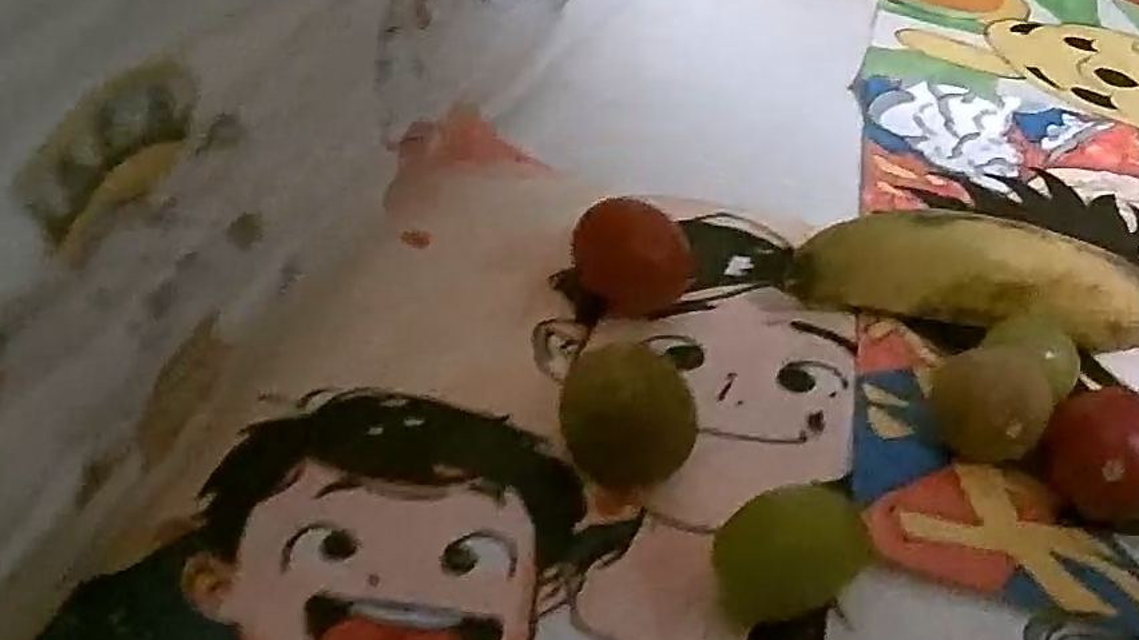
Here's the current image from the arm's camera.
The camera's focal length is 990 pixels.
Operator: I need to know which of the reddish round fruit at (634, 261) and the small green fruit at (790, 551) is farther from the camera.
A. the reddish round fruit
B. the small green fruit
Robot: A
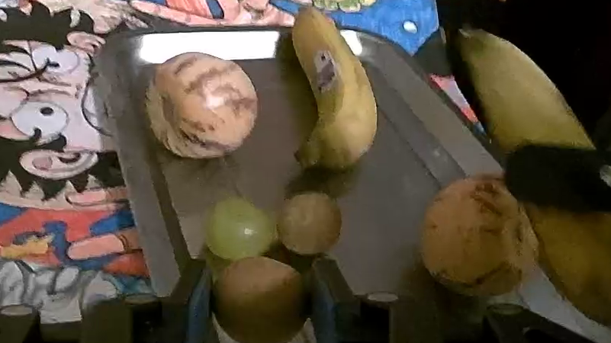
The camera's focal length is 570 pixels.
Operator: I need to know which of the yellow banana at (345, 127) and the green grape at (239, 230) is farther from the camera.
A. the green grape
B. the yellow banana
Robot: B
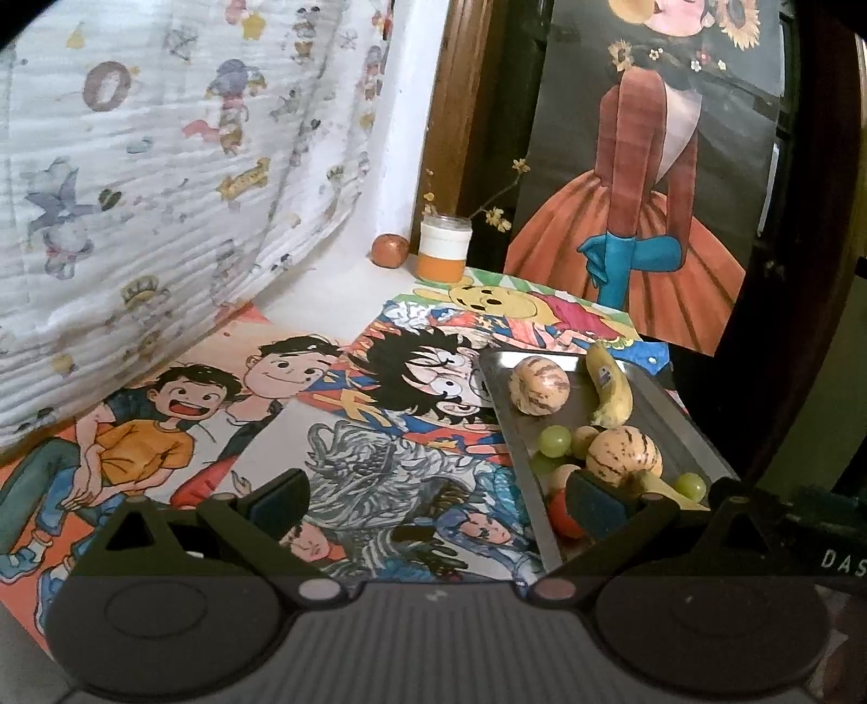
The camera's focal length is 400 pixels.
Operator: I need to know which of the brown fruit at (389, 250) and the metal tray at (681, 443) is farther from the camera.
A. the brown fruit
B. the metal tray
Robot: A
